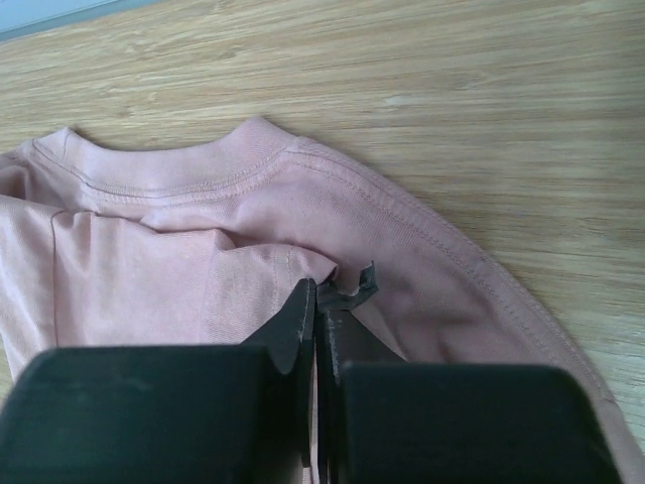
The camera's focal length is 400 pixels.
<question>Could you estimate how far the spot at (x=614, y=100) is from the camera? Reply in plain English.</question>
<answer>The depth of the spot at (x=614, y=100) is 4.4 inches.</answer>
<question>The spot at (x=515, y=244): less than 2.5 inches from camera?</question>
<answer>no</answer>
<question>So how far away from us is the spot at (x=20, y=27) in this picture? Reply in plain English.</question>
<answer>The z-distance from the camera to the spot at (x=20, y=27) is 9.7 inches.</answer>
